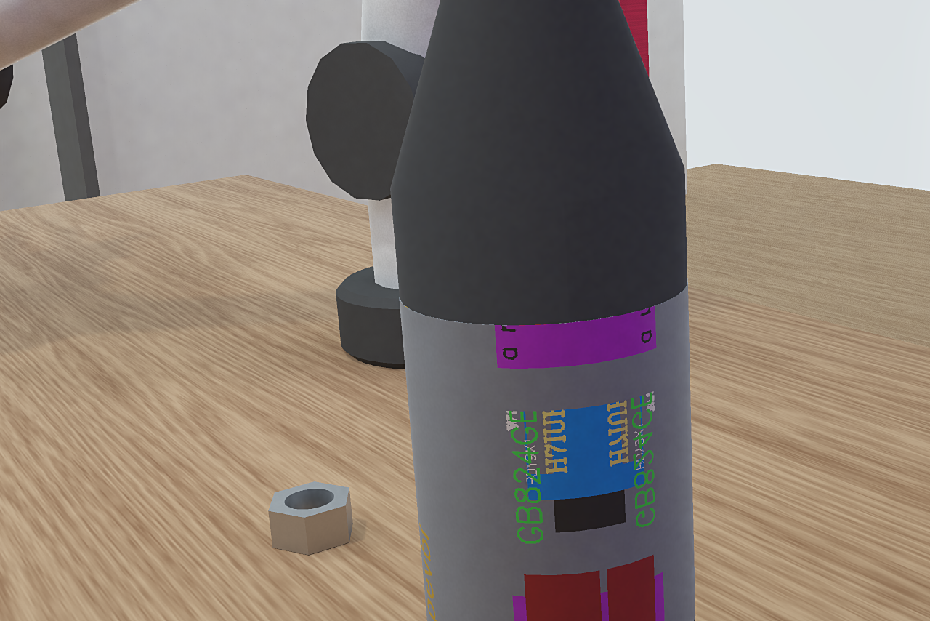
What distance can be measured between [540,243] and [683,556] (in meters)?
0.078

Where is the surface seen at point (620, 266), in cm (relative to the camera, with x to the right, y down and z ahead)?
(2.9, -0.8, 22.8)

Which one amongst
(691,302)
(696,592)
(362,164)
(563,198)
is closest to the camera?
(563,198)

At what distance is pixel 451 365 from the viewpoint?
237 mm

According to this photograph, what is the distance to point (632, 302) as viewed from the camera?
23.1 cm

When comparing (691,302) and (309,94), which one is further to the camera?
(691,302)

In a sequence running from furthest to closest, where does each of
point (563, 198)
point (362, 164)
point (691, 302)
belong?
point (691, 302) > point (362, 164) > point (563, 198)

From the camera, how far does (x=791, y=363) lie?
553 mm

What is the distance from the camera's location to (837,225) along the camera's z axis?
15.882 ft

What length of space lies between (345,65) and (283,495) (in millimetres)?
230

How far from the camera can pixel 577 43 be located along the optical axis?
225 mm

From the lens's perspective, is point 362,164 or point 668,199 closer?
point 668,199

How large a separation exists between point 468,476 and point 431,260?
0.044 meters

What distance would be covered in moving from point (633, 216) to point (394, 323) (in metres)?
0.356

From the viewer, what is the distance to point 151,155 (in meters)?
3.825

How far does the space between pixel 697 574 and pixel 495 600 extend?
0.140 metres

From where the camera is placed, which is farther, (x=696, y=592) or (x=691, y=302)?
(x=691, y=302)

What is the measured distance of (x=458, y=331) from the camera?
0.766ft

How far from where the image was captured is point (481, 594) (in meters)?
0.247

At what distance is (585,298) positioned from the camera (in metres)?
0.227

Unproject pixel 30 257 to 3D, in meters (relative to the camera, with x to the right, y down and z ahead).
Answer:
(-0.325, -0.040, 0.916)

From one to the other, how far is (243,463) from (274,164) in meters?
3.740

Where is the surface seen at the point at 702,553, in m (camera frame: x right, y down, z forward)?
(0.074, 0.076, 0.382)
